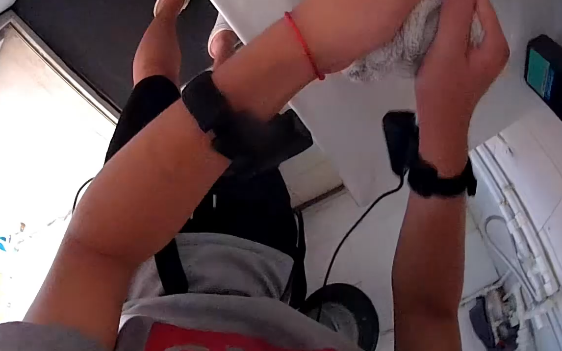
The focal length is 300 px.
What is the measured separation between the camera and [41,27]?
814 mm

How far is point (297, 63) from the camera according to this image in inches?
6.94

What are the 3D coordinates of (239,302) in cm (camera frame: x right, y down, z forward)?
(-4.4, 14.2, 31.1)

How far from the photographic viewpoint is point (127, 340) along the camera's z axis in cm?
19.1

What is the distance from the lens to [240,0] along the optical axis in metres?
0.23

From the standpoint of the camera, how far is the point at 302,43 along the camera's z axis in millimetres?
166

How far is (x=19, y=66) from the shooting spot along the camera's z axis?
838mm

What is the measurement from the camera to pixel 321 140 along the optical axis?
39.5cm

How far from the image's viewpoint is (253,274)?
0.41m

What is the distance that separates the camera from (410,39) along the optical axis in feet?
0.55
